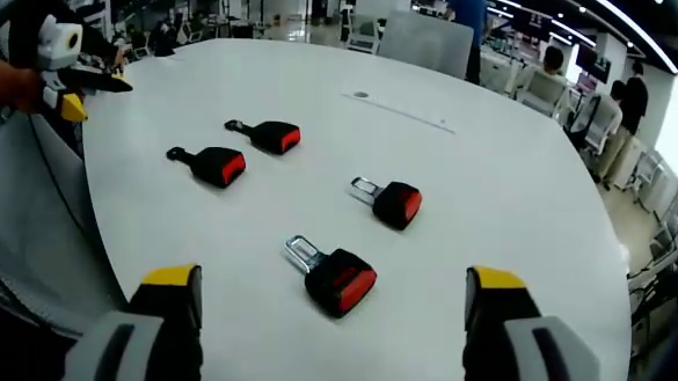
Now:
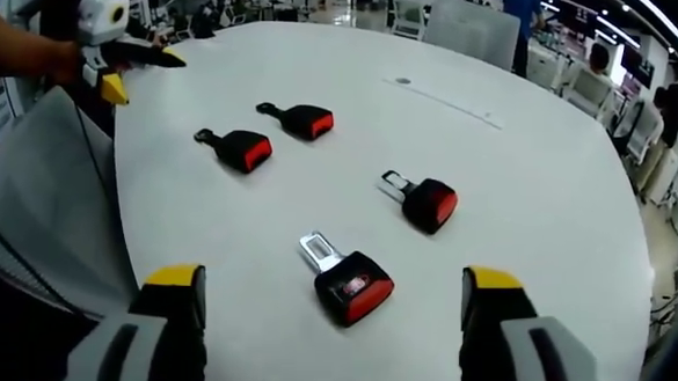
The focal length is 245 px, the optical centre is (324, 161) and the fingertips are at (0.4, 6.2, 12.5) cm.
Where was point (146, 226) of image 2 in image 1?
[128, 243]
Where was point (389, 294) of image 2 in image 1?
[373, 284]
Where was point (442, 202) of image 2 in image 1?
[407, 201]
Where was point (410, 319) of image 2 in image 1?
[395, 304]
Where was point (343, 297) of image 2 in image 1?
[334, 290]
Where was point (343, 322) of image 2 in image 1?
[335, 313]
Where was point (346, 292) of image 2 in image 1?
[336, 286]
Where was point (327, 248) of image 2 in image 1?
[310, 250]
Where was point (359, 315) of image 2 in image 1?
[350, 305]
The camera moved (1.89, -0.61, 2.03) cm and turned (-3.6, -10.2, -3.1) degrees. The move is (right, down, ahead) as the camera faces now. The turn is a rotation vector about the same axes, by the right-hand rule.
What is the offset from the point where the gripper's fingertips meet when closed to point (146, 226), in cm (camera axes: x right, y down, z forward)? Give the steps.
In image 1: (128, 243)
Lens distortion: too large to triangulate
Estimated depth ~ 22.0 cm
Right of the camera ~ -20.5 cm
Down from the camera ~ 7.6 cm
Offset = (right, down, depth) - fingertips = (-20.5, 7.6, 22.0) - (0.4, 6.2, 12.5) = (-20.9, 1.4, 9.5) cm
Between the fingers? no
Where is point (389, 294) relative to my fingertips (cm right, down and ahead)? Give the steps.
In image 1: (373, 284)
Lens distortion: too large to triangulate
Estimated depth ~ 16.8 cm
Right of the camera ~ 5.2 cm
Down from the camera ~ 10.6 cm
Offset = (right, down, depth) - fingertips = (5.2, 10.6, 16.8) - (0.4, 6.2, 12.5) = (4.8, 4.4, 4.3) cm
Between the fingers? no
